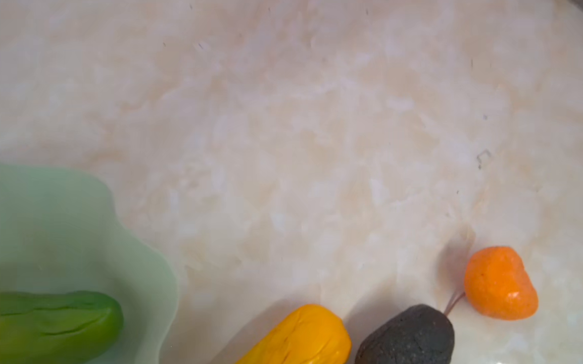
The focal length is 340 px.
Of the two, the spot at pixel (196, 52) and the mint-green fruit bowl @ (12, 215), which one is farther back?
Answer:
The more distant is the spot at pixel (196, 52).
distance camera the spot at pixel (418, 170)
Report lengths in mm.
Answer:
I'd say 282 millimeters.
Given the spot at pixel (477, 98) and the spot at pixel (271, 324), return the one closer to the camera.
Answer:
The spot at pixel (271, 324) is closer to the camera.
I'd like the distance from the camera to the spot at pixel (396, 231). Report lengths in mm.
Answer:
Somewhere near 259 millimeters.
In terms of distance from the camera, does the spot at pixel (352, 249) exceed the spot at pixel (512, 132)? Return a boolean.
Answer:
False
Please compute the straight-line distance between the spot at pixel (196, 52) and the spot at pixel (396, 231). Report lengths in mm.
Answer:
Best guess: 236 millimeters.
